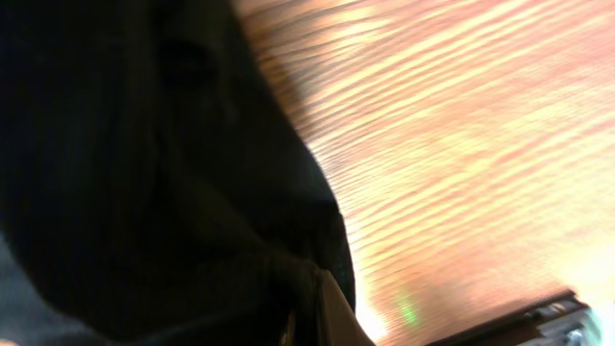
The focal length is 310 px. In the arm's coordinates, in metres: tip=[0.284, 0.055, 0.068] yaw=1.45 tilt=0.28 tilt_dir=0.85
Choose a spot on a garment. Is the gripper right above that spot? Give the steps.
Garment: at (171, 221)
Going straight down, the gripper lands at: (271, 164)
Error right in the picture ≈ -0.051 m
Error up in the picture ≈ -0.024 m
Picture right, in the arm's axes = (cos(yaw), sin(yaw)) = (cos(1.45), sin(1.45)) = (0.121, 0.993)
Picture up, in the arm's axes = (-sin(yaw), cos(yaw)) = (-0.993, 0.121)
Move = error right * picture right + error up * picture up = -0.051 * (0.121, 0.993) + (-0.024) * (-0.993, 0.121) = (0.018, -0.054) m
Goal = tip + move = (0.284, 0.055) + (0.018, -0.054) = (0.302, 0.001) m
Distance to move = sqrt(0.018^2 + (-0.054)^2) = 0.057 m
Lined up (within 0.02 m)? 0.057 >= 0.02, so no
